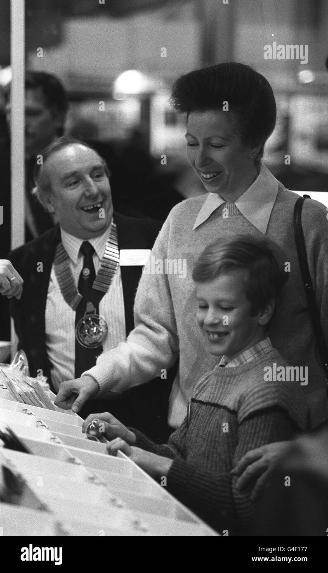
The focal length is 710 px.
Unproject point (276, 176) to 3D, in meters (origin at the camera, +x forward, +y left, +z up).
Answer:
(2.11, -0.33, 0.33)

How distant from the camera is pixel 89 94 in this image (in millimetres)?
2270

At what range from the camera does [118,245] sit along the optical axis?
2.29 meters

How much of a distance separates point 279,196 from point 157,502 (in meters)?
0.94

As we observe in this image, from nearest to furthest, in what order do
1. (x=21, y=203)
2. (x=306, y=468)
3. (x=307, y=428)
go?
(x=306, y=468), (x=307, y=428), (x=21, y=203)

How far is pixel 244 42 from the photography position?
6.91 feet

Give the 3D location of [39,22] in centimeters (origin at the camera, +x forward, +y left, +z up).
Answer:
(233, 41, 86)

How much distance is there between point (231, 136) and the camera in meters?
2.08

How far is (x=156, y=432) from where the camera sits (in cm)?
224

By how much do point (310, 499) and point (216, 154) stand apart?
998 mm

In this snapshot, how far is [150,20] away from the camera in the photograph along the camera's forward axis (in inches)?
86.8

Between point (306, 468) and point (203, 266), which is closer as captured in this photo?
point (306, 468)

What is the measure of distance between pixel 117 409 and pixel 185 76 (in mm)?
1053

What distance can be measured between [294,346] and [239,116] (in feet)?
2.26

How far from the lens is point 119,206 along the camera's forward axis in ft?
7.51

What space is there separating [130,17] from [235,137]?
0.53m

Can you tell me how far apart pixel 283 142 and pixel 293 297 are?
0.45 meters

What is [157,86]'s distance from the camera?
2.19 m

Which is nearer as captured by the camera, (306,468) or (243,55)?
(306,468)

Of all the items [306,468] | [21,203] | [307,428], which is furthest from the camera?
[21,203]

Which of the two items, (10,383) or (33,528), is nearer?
(33,528)

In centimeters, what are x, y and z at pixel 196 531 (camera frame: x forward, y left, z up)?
(188, -8, -64)

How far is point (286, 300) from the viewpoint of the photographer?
2078 mm
